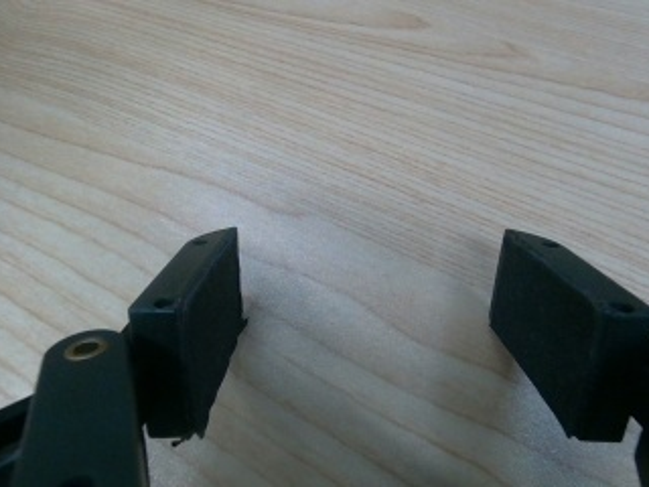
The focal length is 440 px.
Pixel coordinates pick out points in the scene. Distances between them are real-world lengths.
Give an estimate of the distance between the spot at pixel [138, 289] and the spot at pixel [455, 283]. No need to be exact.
3 in
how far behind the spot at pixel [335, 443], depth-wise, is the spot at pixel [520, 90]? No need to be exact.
2 in
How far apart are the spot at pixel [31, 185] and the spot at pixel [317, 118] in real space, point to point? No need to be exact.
4 in
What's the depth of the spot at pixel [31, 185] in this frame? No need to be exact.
5 in
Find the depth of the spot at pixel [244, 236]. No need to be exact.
5 in
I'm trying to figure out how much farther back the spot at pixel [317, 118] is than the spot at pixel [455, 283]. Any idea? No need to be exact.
1 in
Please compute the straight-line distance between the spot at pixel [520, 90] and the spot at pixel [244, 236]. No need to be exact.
4 in
